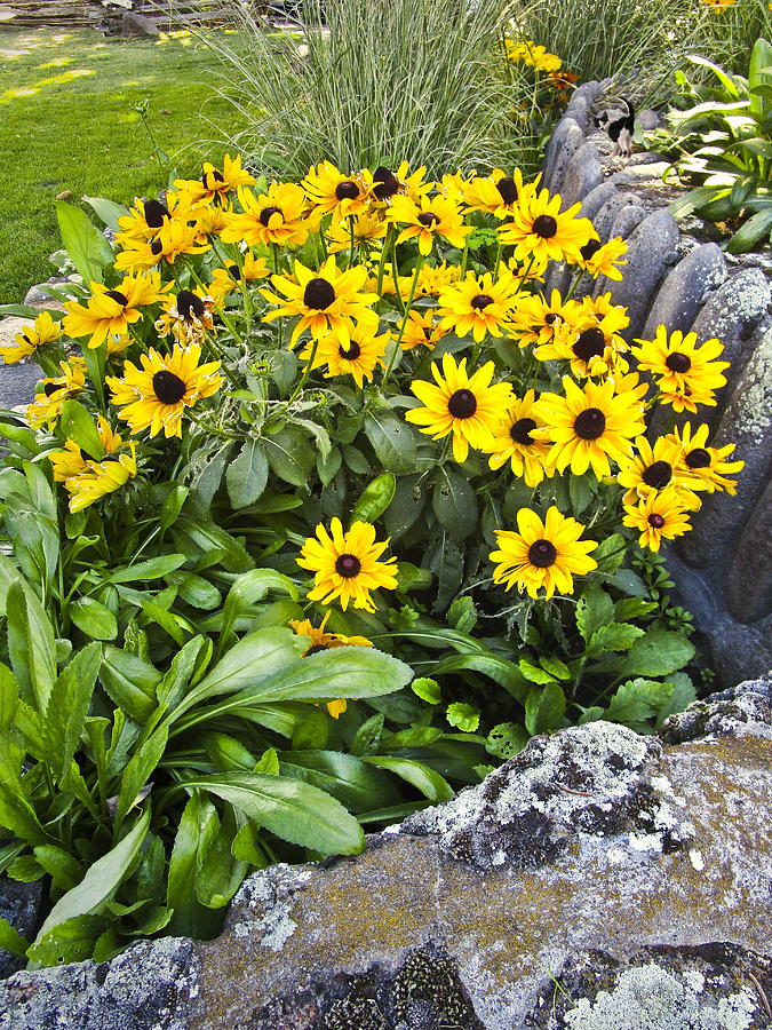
- Depth of the gray stone at x=645, y=267 from the viewer in inches? No need to be exact.
- 49 inches.
- depth check: the point at x=695, y=576 vs the black-eyed susan flower at x=324, y=300, which is farther
- The point at x=695, y=576.
- Length of the straight line joining the green leaf at x=288, y=809 and the gray stone at x=645, y=267 in inches? No need to be exact.
- 31 inches.
- Along the viewing direction, how far away is the green leaf at x=288, y=809 in inches? No need to be exact.
- 31 inches.
- Which one is farther, camera-wise: the point at x=422, y=849 or the point at x=113, y=579?
- The point at x=113, y=579.
